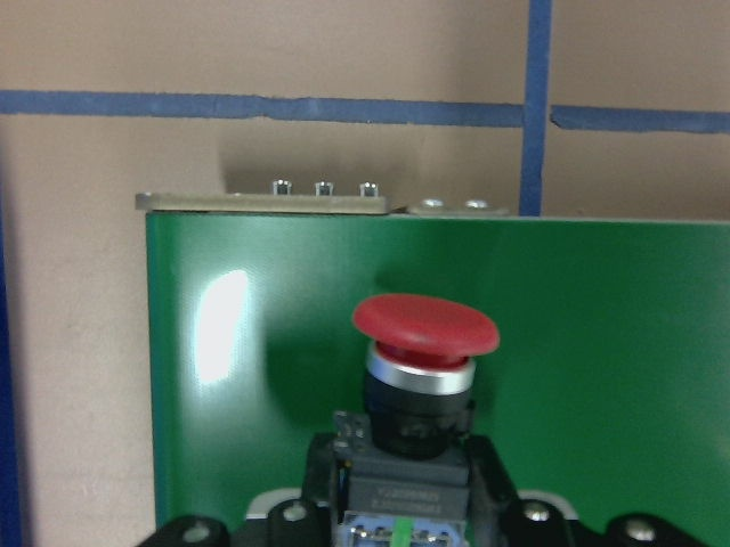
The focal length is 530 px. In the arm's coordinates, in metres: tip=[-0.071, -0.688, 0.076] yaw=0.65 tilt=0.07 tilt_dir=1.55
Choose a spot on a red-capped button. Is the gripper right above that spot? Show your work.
Red-capped button: pixel (406, 324)
Where the gripper would land: (409, 465)
Offset right in the image ≈ -0.002 m
Offset up in the image ≈ 0.047 m
Image right, in the arm's axes = (cos(yaw), sin(yaw)) = (cos(0.65), sin(0.65)) = (0.796, 0.605)
Image up, in the arm's axes = (-sin(yaw), cos(yaw)) = (-0.605, 0.796)
Move = offset right * image right + offset up * image up = -0.002 * (0.796, 0.605) + 0.047 * (-0.605, 0.796) = (-0.030, 0.036) m
Target = tip + move = (-0.071, -0.688) + (-0.030, 0.036) = (-0.101, -0.652) m
Length of the move = sqrt((-0.030)^2 + 0.036^2) = 0.047 m
Lined up (within 0.02 m)? 0.047 >= 0.02, so no
